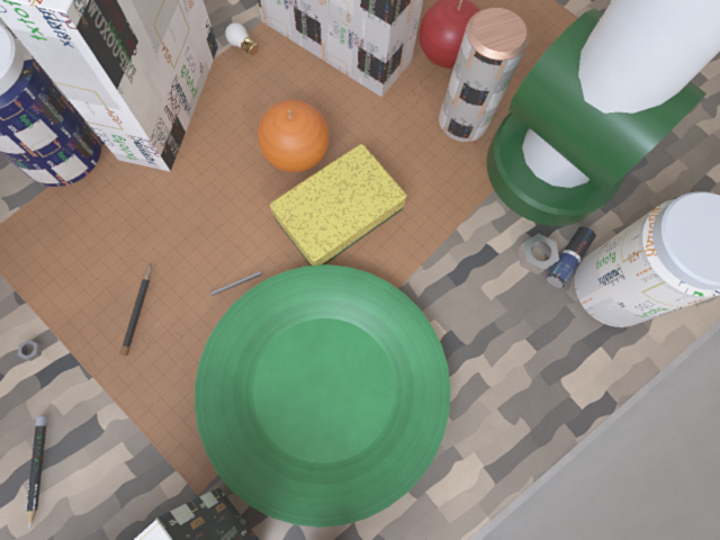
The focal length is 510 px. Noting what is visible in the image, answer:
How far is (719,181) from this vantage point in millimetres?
539

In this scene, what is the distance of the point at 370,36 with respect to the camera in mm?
483

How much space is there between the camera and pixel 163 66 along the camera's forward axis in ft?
1.493

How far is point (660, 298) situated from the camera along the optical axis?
393 millimetres

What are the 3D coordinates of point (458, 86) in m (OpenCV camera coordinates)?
(0.091, -0.170, 0.468)

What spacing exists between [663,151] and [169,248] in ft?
1.724

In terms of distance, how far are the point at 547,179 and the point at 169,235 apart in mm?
370

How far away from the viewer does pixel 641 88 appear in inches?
13.90

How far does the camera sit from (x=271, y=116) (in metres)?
0.473

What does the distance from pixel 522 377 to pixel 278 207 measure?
0.907 feet

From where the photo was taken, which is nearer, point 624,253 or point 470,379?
point 624,253

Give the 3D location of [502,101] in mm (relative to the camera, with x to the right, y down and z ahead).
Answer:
(156, -185, 558)

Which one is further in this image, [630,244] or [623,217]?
[623,217]

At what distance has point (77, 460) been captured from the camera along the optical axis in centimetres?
43.4

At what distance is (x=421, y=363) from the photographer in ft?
1.496

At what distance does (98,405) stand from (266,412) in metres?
0.148

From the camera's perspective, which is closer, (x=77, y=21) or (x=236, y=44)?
(x=77, y=21)
